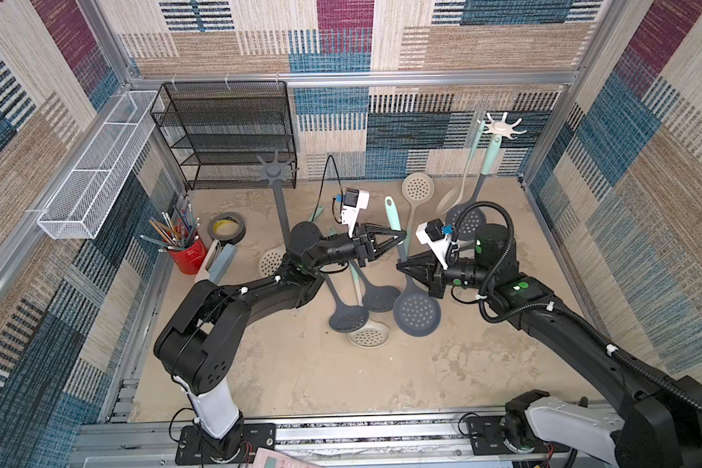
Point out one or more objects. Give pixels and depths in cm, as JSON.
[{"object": "red pencil cup", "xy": [187, 252], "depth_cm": 93.2}, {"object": "black tape roll", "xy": [241, 225], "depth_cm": 108.8}, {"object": "white wire mesh basket", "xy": [80, 205], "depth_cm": 72.0}, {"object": "black wire mesh shelf", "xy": [220, 133], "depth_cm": 110.2}, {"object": "white skimmer", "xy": [417, 188], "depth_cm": 117.5}]
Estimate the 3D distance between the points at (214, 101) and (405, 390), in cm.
90.9
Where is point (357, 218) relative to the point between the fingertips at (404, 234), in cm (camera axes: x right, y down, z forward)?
-9.5, -3.2, -1.5
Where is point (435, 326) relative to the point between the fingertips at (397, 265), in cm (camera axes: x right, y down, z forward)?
8.4, 13.3, 1.3
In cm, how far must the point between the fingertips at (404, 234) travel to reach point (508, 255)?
19.6
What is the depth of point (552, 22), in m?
0.866
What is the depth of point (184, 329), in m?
0.490
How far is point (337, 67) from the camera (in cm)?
95.2
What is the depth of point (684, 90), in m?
0.681
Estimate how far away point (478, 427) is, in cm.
75.7
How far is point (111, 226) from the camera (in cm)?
88.6
